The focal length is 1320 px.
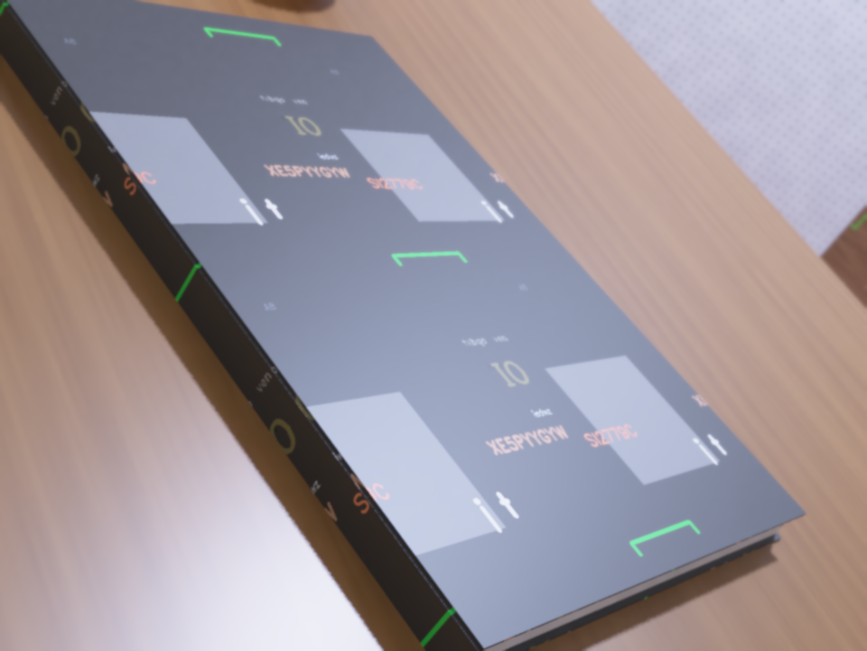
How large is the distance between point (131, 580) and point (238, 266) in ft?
0.34

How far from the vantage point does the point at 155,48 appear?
1.328ft

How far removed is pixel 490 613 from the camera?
0.29 m

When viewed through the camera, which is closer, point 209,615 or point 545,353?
point 209,615

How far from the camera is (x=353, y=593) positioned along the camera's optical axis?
292 millimetres

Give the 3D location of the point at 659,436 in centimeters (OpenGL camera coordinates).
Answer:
(6.7, -3.3, -39.3)

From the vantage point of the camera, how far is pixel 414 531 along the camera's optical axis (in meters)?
0.30

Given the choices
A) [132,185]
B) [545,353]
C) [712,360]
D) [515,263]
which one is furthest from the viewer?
[712,360]

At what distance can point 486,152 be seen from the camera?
51.8cm

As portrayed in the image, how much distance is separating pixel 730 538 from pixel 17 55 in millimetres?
243

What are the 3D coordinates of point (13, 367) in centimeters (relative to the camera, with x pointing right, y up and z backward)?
(-9.1, -0.9, -28.8)

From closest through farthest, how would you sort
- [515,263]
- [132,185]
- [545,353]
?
1. [132,185]
2. [545,353]
3. [515,263]

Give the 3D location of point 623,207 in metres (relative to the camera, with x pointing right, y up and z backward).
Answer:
(0.080, 0.049, -0.553)

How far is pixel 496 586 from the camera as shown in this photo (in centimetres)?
29.9

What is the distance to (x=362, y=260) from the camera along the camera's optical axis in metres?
0.38

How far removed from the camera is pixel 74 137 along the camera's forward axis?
1.182 feet

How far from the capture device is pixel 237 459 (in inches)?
11.99

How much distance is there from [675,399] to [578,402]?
4.9 centimetres

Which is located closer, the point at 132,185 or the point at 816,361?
the point at 132,185

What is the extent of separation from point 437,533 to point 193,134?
0.14 meters

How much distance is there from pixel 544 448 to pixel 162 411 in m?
0.11

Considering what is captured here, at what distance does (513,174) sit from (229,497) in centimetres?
25.5

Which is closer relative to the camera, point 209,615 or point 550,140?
point 209,615
